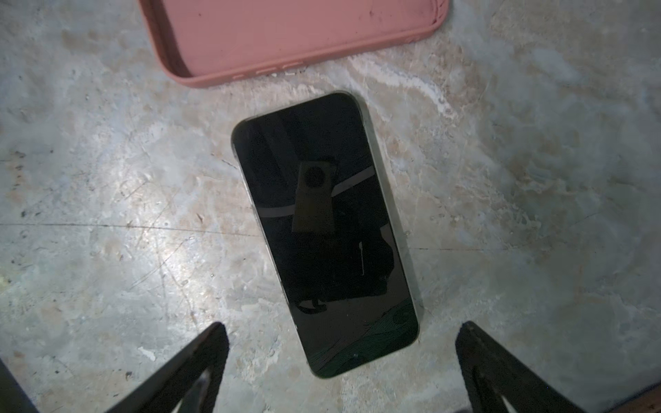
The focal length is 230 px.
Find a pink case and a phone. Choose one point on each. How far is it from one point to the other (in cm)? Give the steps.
Pink case: pixel (293, 32), depth ≈ 12.1 cm
Phone: pixel (325, 233), depth ≈ 13.1 cm
Difference across the image ≈ 10.1 cm
Depth difference = 13.1 - 12.1 = 1.0 cm
Straight-line distance = √(difference across the image² + depth difference²) = √(10.1² + 1.0²) = 10.1 cm
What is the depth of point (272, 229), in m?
0.127
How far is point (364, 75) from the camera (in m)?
0.130
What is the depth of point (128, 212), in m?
0.126
